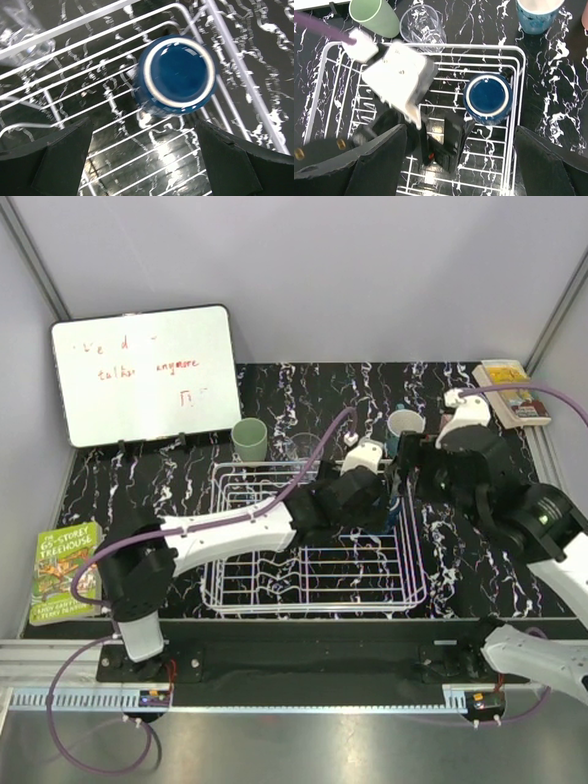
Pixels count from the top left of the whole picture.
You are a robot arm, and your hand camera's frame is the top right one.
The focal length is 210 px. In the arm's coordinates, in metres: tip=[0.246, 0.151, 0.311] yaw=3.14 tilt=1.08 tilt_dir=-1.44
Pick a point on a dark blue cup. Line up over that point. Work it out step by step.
Dark blue cup: at (487, 98)
Spot straight below the gripper: (496, 141)
Offset right in the image ≈ -0.003 m
Offset up in the image ≈ 0.068 m
Image right, in the arm's axes = (cos(yaw), sin(yaw)) = (cos(3.14), sin(3.14)) = (-1.000, 0.002)
Image up, in the arm's axes = (-sin(yaw), cos(yaw)) = (-0.002, -1.000)
Move = offset right * image right + offset up * image up = -0.003 * (-1.000, 0.002) + 0.068 * (-0.002, -1.000) = (0.003, -0.068) m
Goal = tip + move = (0.246, 0.151) + (0.003, -0.068) = (0.249, 0.083) m
Distance to move = sqrt(0.003^2 + (-0.068)^2) = 0.068 m
Lined up to begin with (within 0.02 m)? 0.068 >= 0.02, so no
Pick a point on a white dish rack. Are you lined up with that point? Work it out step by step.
White dish rack: at (522, 80)
Spot straight below the gripper: (496, 141)
Offset right in the image ≈ 0.058 m
Offset up in the image ≈ 0.109 m
Image right, in the arm's axes = (cos(yaw), sin(yaw)) = (cos(3.14), sin(3.14)) = (-1.000, 0.002)
Image up, in the arm's axes = (-sin(yaw), cos(yaw)) = (-0.002, -1.000)
Move = offset right * image right + offset up * image up = 0.058 * (-1.000, 0.002) + 0.109 * (-0.002, -1.000) = (-0.058, -0.109) m
Goal = tip + move = (0.246, 0.151) + (-0.058, -0.109) = (0.188, 0.042) m
Distance to move = sqrt((-0.058)^2 + (-0.109)^2) = 0.123 m
Lined up (within 0.02 m)? 0.123 >= 0.02, so no
